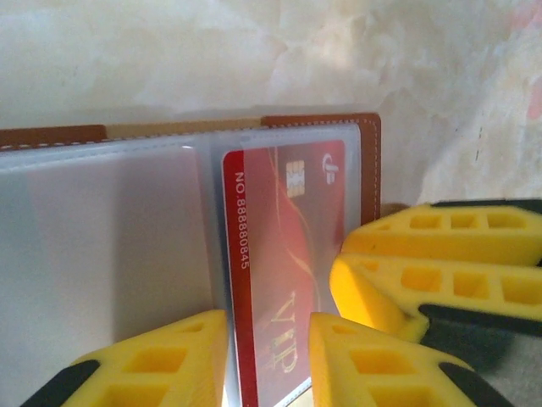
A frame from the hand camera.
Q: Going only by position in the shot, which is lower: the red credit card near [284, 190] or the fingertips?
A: the fingertips
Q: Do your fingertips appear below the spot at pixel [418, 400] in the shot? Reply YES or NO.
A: NO
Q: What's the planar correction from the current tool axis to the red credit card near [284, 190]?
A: right: 5 mm, up: 31 mm
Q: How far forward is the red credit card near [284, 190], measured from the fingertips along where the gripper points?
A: 25 mm
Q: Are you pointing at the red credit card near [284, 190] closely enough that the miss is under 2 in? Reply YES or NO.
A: YES
